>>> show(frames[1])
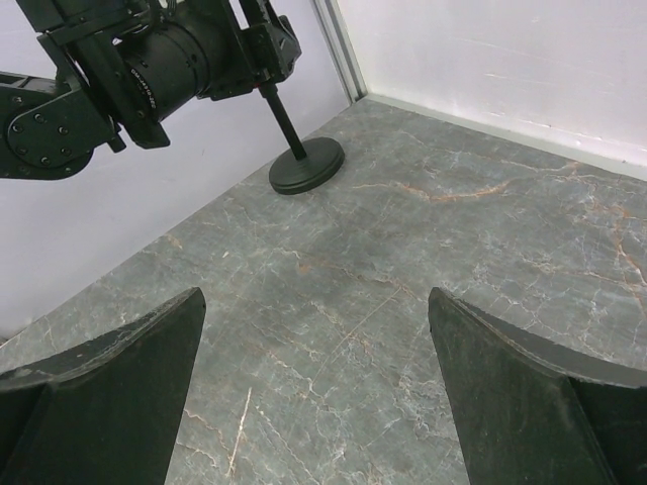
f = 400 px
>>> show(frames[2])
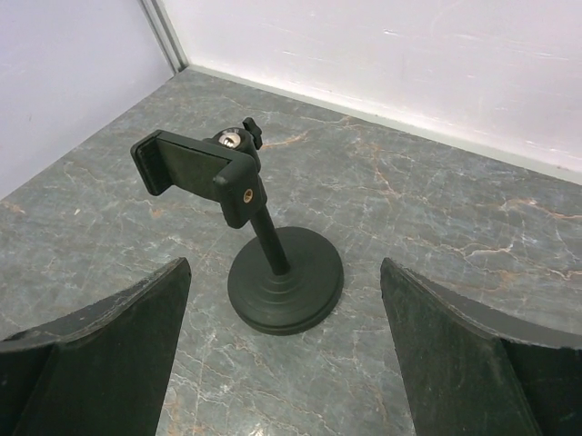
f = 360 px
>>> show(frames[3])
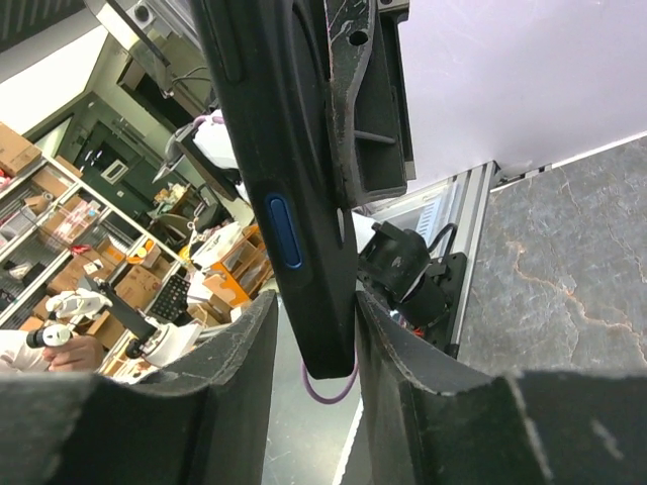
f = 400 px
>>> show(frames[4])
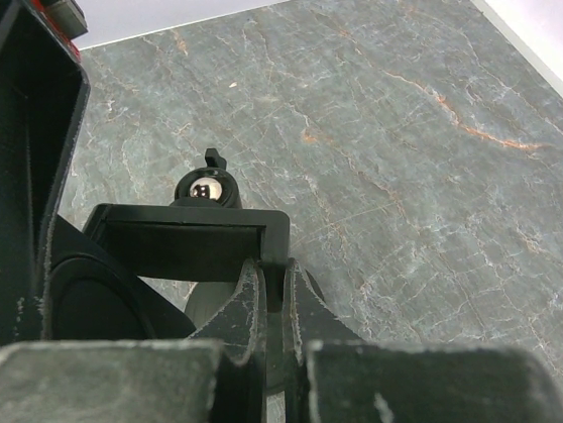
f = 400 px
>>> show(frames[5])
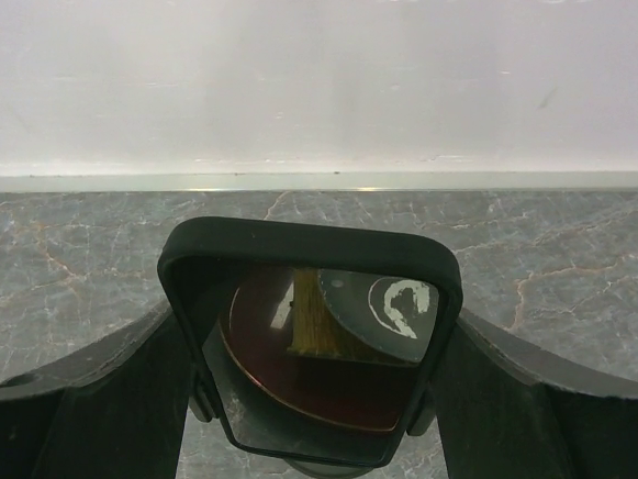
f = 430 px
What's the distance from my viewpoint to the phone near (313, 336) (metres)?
0.119 m
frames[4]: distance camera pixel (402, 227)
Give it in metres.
0.343 m
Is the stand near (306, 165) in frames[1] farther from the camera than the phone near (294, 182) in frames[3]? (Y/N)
Y
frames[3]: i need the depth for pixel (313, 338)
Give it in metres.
0.098 m
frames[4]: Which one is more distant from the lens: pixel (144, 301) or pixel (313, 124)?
Pixel (313, 124)
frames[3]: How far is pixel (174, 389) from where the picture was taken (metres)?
0.062 m
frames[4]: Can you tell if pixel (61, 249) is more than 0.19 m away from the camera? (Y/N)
N
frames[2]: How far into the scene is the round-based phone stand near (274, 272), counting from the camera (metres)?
0.331 m
